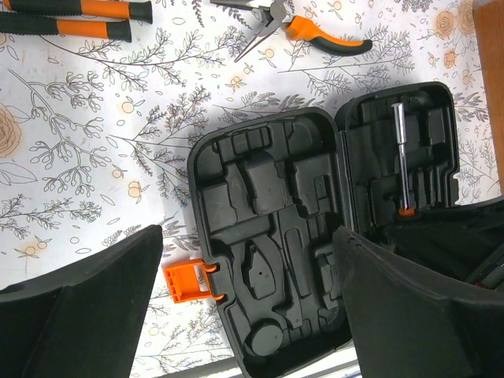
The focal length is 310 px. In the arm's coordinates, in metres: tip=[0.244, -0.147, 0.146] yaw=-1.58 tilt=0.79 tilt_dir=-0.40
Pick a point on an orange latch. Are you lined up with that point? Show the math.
Orange latch: at (181, 276)
Where the gripper would land if it went straight down: (200, 196)
Error right in the image ≈ -0.014 m
Error up in the image ≈ -0.077 m
Image right, in the arm's axes = (cos(yaw), sin(yaw)) = (cos(-1.58), sin(-1.58)) = (-0.009, -1.000)
Image up, in the arm's axes = (-sin(yaw), cos(yaw)) = (1.000, -0.009)
Move = error right · image right + error up · image up = -0.014 · (-0.009, -1.000) + (-0.077) · (1.000, -0.009) = (-0.077, 0.015) m
Goal = tip + move = (0.244, -0.147) + (-0.077, 0.015) = (0.167, -0.132) m
Distance to move = √((-0.077)² + 0.015²) = 0.078 m
Lined up (within 0.02 m)? 0.078 ≥ 0.02, so no
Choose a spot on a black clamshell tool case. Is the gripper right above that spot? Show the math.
Black clamshell tool case: at (277, 180)
Where the gripper would land if it went straight down: (200, 196)
Error right in the image ≈ 0.069 m
Error up in the image ≈ 0.010 m
Image right, in the arm's axes = (cos(yaw), sin(yaw)) = (cos(-1.58), sin(-1.58)) = (-0.009, -1.000)
Image up, in the arm's axes = (-sin(yaw), cos(yaw)) = (1.000, -0.009)
Move = error right · image right + error up · image up = 0.069 · (-0.009, -1.000) + 0.010 · (1.000, -0.009) = (0.009, -0.069) m
Goal = tip + move = (0.244, -0.147) + (0.009, -0.069) = (0.253, -0.216) m
Distance to move = √(0.009² + (-0.069)²) = 0.070 m
Lined up (within 0.02 m)? 0.070 ≥ 0.02, so no
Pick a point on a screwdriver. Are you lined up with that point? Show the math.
Screwdriver: at (406, 212)
Where the gripper would land if it went straight down: (200, 196)
Error right in the image ≈ 0.203 m
Error up in the image ≈ -0.025 m
Image right, in the arm's axes = (cos(yaw), sin(yaw)) = (cos(-1.58), sin(-1.58)) = (-0.009, -1.000)
Image up, in the arm's axes = (-sin(yaw), cos(yaw)) = (1.000, -0.009)
Move = error right · image right + error up · image up = 0.203 · (-0.009, -1.000) + (-0.025) · (1.000, -0.009) = (-0.027, -0.203) m
Goal = tip + move = (0.244, -0.147) + (-0.027, -0.203) = (0.217, -0.350) m
Distance to move = √((-0.027)² + (-0.203)²) = 0.205 m
Lined up (within 0.02 m)? 0.205 ≥ 0.02, so no
